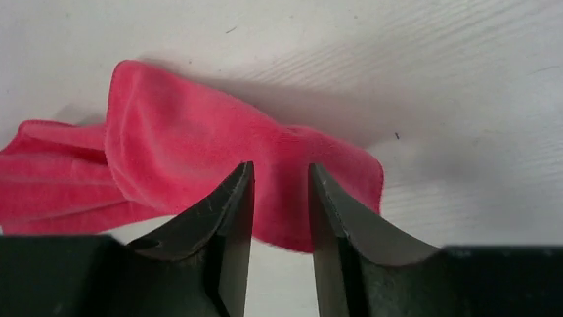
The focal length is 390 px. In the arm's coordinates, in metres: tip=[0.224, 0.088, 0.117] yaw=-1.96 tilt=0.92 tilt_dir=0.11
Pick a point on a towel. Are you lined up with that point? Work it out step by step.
Towel: pixel (174, 134)
Going straight down, the gripper lands at: (316, 160)
Error right in the image ≈ -0.119 m
Error up in the image ≈ 0.001 m
Image right, in the arm's axes = (cos(yaw), sin(yaw)) = (cos(-1.96), sin(-1.96)) = (-0.379, -0.925)
Image up, in the arm's axes = (-sin(yaw), cos(yaw)) = (0.925, -0.379)
Move = error right × image right + error up × image up = -0.119 × (-0.379, -0.925) + 0.001 × (0.925, -0.379) = (0.046, 0.110) m
Target = tip + move = (0.224, 0.088) + (0.046, 0.110) = (0.270, 0.198) m
Length of the move = √(0.046² + 0.110²) = 0.119 m
Lined up (within 0.02 m)? 0.119 ≥ 0.02, so no
